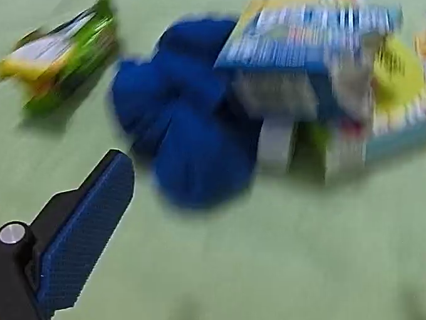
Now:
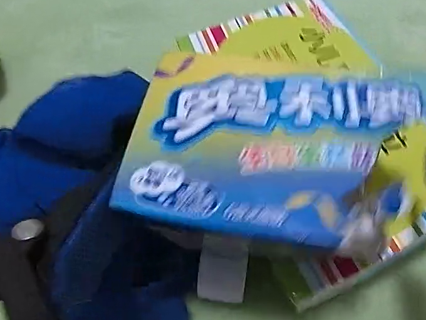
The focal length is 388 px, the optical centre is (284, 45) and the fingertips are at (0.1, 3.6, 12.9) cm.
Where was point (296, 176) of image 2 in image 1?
[320, 44]
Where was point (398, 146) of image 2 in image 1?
[397, 71]
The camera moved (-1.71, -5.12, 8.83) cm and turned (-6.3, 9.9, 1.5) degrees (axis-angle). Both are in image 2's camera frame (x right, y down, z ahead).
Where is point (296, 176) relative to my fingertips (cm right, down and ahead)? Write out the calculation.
Match in image 1: (320, 44)
Lens distortion: small
With the camera's turn undone = (320, 44) rotated by (6.3, -9.9, -1.5) degrees = (252, 1)
Shift in y = 1 - 176 = -175 px
Pixels from centre = 1 - 45 = -44 px
Depth = (focal length × move down - pixels from centre × move ahead) / shift = (388 × (-5.12) - (-44) × 8.83) / (-175) = (-1986.56 - (-388.52)) / (-175) = -1598.04 / (-175) = 9.1 cm
Right of the camera = (x - centre x) × depth / focal length = (296 - 284) × 9.1 / 388 = 0.3 cm
Down from the camera = (y - centre y) × depth / focal length = (176 - 45) × 9.1 / 388 = 3.1 cm
From the fingertips = (right, down, depth) - fingertips = (0.3, 3.1, 9.1) - (0.1, 3.6, 12.9) = (0.2, -0.5, -3.8) cm
Between the fingers? maybe
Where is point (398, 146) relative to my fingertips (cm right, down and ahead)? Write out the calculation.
Match in image 1: (397, 71)
Lens distortion: small
With the camera's turn undone = (397, 71) rotated by (6.3, -9.9, -1.5) degrees = (327, 26)
Shift in y = 26 - 146 = -120 px
Pixels from centre = 26 - 45 = -19 px
Depth = (focal length × move down - pixels from centre × move ahead) / shift = (388 × (-5.12) - (-19) × 8.83) / (-120) = (-1986.56 - (-167.77)) / (-120) = -1818.79 / (-120) = 15.2 cm
Right of the camera ≈ 4.7 cm
Down from the camera ≈ 4.2 cm
From the fingertips = (right, down, depth) - fingertips = (4.7, 4.2, 15.2) - (0.1, 3.6, 12.9) = (4.6, 0.6, 2.3) cm
Between the fingers? no
